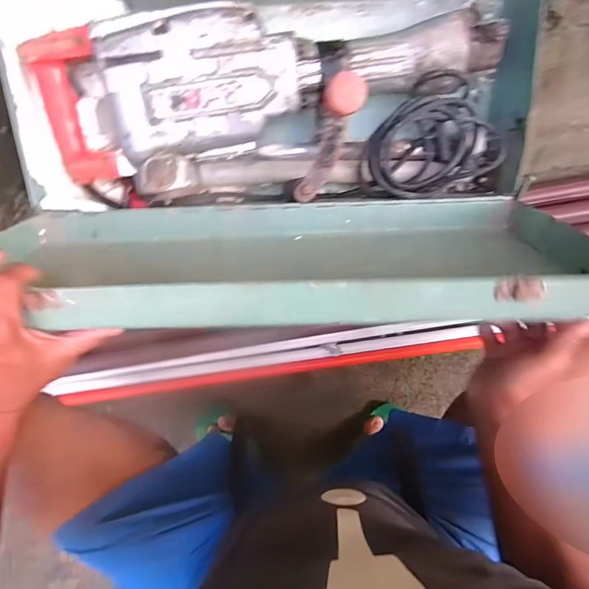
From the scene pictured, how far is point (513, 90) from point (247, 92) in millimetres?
378

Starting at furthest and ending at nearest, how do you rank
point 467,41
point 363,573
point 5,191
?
1. point 5,191
2. point 467,41
3. point 363,573

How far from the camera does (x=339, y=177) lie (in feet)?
2.167

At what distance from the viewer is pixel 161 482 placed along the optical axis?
0.477 m

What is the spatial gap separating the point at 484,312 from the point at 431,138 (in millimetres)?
385

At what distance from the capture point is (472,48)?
59.6 cm

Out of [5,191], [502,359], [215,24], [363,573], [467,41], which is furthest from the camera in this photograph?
[5,191]

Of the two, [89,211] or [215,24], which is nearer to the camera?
[215,24]

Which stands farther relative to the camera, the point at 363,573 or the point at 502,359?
the point at 502,359

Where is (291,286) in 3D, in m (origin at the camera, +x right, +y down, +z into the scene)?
(-0.004, -0.004, 0.351)

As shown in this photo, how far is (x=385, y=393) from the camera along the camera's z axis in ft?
2.526

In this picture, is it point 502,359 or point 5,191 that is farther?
point 5,191

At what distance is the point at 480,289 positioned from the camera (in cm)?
36.2

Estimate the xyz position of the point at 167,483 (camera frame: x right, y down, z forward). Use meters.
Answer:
(-0.160, 0.239, 0.479)

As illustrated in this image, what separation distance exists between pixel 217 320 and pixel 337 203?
32.0 cm

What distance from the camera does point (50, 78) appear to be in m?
0.544

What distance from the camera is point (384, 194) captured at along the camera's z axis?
0.649 meters

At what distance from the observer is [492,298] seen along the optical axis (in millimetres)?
367

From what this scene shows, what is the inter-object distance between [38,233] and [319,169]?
16.34 inches

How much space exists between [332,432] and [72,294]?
1.795ft

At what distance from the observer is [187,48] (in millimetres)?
520

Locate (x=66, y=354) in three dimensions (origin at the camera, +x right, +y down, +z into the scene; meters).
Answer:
(-0.212, 0.058, 0.362)

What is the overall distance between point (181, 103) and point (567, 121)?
60.4cm
